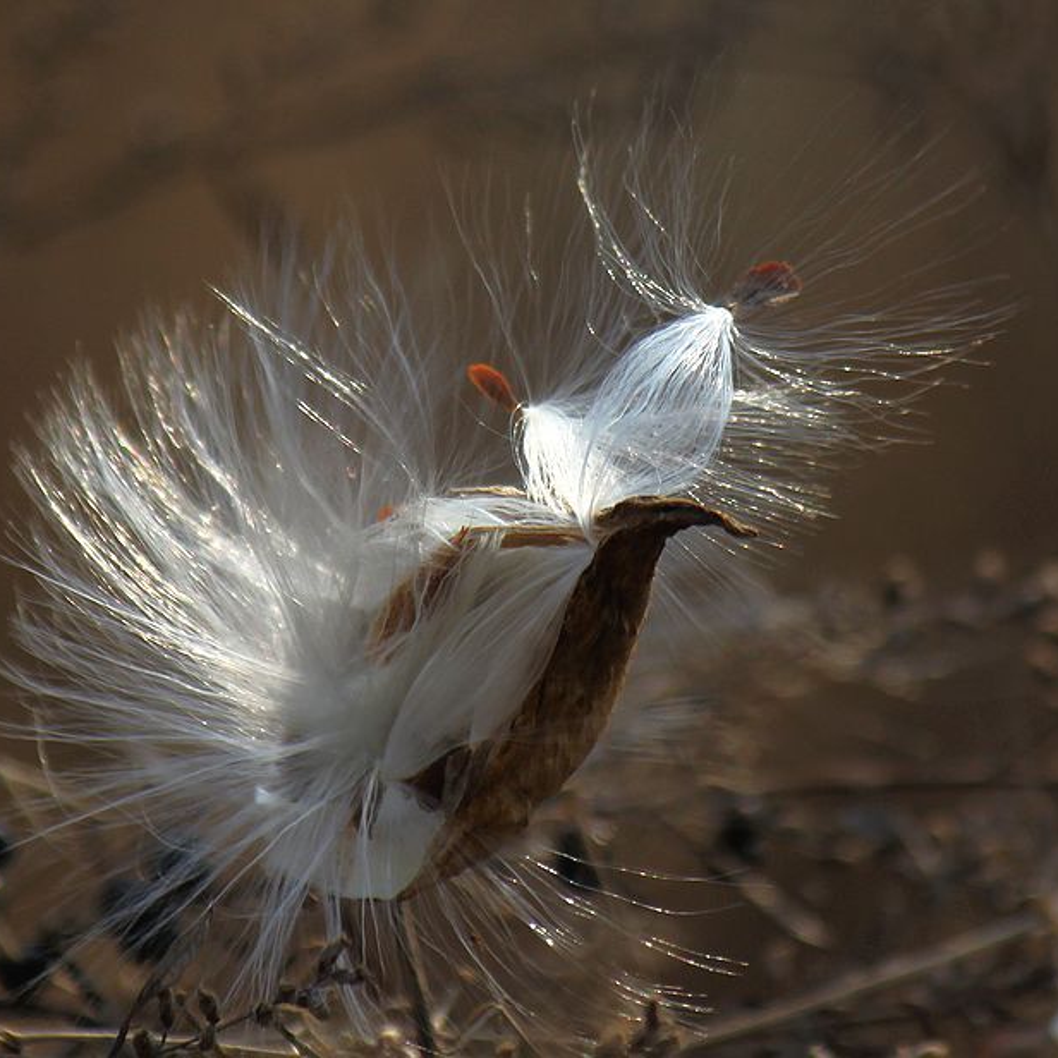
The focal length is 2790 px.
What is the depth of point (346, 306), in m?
0.358
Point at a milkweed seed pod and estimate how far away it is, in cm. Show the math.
Location: (406, 557)
Edge pixels: (62, 797), (842, 261)
Size in the image = √((842 − 62)² + (797 − 261)²) = 946 px
Actual size ≈ 11.5 cm
Depth = focal length × actual size / size in the image = 2790 × 11.5 / 946 = 33.9 cm
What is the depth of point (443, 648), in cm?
31.9
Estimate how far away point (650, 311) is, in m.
0.340
